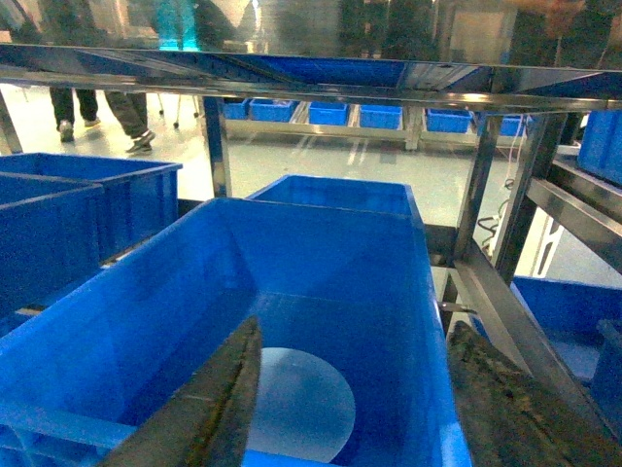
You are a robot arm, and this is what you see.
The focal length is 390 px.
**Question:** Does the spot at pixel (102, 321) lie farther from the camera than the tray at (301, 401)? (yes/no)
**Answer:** No.

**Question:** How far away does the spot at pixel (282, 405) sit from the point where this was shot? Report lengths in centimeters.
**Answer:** Approx. 45.5 centimeters.

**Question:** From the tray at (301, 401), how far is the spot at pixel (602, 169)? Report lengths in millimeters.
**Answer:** Approx. 683 millimeters.

